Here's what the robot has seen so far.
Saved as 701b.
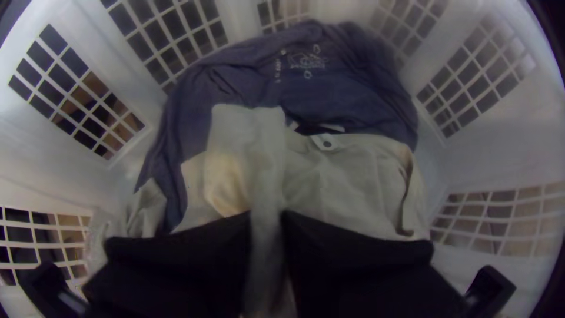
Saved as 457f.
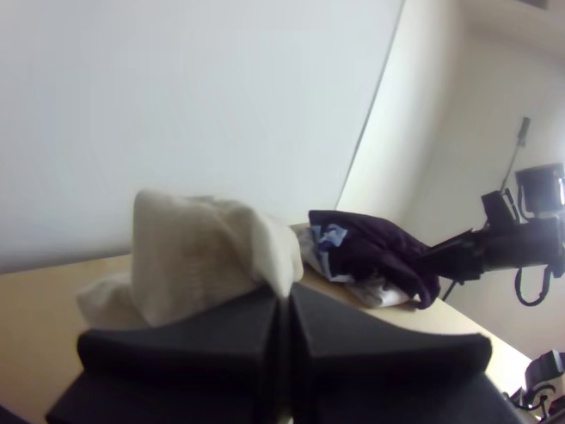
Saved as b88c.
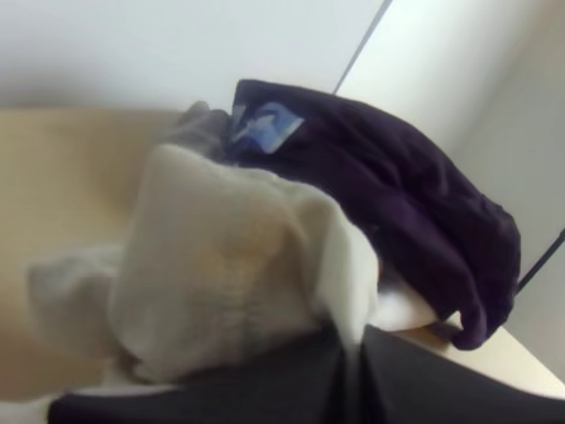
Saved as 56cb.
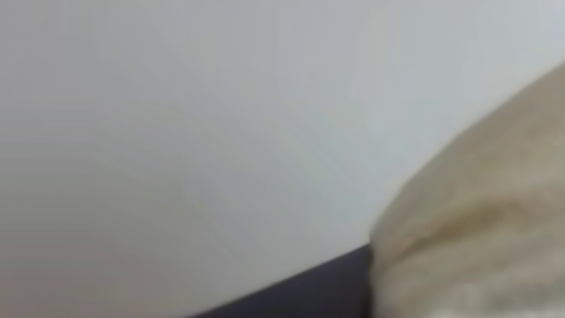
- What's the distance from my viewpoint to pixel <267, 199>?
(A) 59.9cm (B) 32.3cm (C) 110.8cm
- (A)
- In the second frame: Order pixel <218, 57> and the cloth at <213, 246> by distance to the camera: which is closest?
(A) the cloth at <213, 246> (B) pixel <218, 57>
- (A)
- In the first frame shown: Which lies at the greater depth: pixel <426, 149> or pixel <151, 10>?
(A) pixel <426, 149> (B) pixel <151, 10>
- (A)
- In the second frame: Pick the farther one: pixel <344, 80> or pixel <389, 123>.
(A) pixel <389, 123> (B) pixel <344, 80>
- (A)
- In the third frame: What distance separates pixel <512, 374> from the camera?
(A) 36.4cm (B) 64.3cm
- (A)
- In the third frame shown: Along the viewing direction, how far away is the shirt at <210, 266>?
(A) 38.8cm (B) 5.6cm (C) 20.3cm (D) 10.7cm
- (D)
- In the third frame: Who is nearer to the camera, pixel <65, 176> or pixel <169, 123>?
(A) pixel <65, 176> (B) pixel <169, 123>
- (A)
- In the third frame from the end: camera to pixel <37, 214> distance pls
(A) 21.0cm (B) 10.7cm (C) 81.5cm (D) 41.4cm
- (D)
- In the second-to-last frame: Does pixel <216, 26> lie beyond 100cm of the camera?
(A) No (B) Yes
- (A)
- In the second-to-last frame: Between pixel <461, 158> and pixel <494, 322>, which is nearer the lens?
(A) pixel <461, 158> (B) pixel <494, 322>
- (B)
